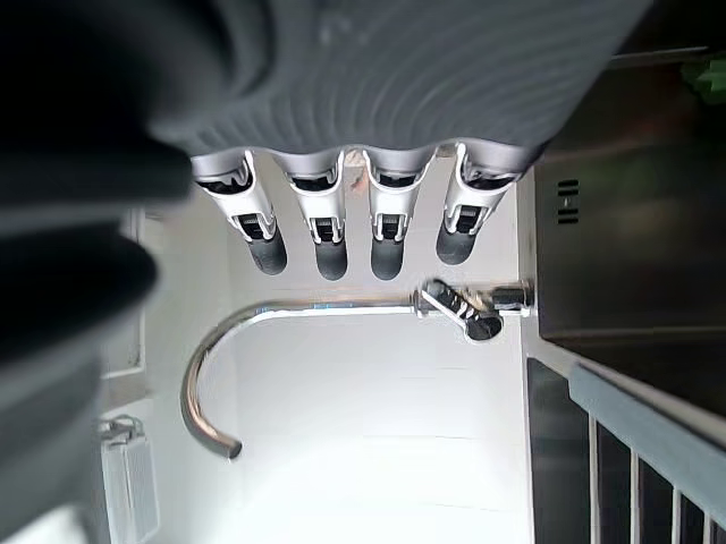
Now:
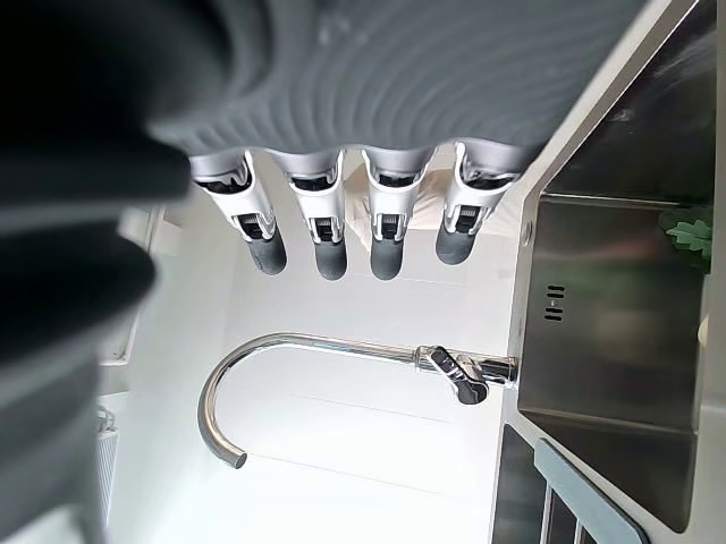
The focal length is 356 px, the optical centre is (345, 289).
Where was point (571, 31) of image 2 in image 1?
on the gripper
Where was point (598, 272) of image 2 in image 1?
[610, 162]
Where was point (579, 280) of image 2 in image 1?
[588, 176]
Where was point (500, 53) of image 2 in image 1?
on the gripper
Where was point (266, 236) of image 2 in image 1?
on the gripper
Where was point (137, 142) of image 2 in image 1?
on the gripper
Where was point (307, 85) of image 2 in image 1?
on the gripper
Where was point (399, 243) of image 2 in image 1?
on the gripper
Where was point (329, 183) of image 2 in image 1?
on the gripper
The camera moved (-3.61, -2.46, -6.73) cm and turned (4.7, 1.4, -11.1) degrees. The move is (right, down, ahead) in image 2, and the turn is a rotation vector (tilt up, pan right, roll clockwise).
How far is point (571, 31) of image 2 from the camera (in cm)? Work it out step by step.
Match in image 1: it moves with the camera, so can't triangulate
Estimated depth ≈ 5.7 cm
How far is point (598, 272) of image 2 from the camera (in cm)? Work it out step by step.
Match in image 1: (610, 162)
Lens distortion: small
Corrected for the turn = (610, 162) rotated by (-4.7, -1.4, 11.1) degrees = (608, 246)
Disparity in y = 246 - 272 = -26 px
Pixels from centre = 246 - 289 = -43 px
Depth = (focal length * move down - pixels from centre * move ahead) / disparity = (356 * (-2.46) - (-43) * (-6.73)) / (-26) = (-875.76 - 289.39) / (-26) = -1165.15 / (-26) = 44.8 cm
